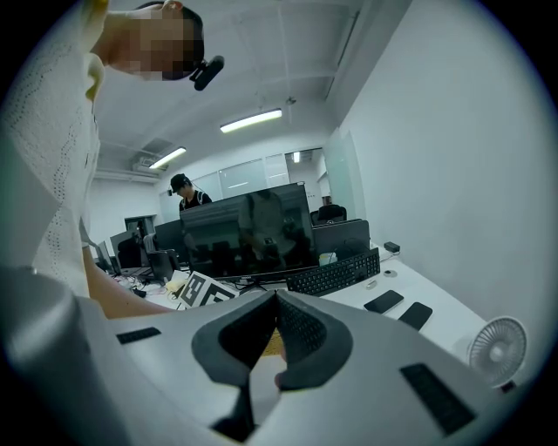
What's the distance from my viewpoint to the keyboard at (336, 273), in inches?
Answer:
About 19.1 in from the camera.
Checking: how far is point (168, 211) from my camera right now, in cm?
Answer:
I'd say 317.3 cm.
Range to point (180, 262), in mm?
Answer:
Estimated at 989 mm.
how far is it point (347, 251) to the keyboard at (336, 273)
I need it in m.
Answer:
They're about 0.143 m apart.
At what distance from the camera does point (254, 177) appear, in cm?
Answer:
That's 287.4 cm.
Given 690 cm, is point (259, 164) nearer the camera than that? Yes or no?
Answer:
yes
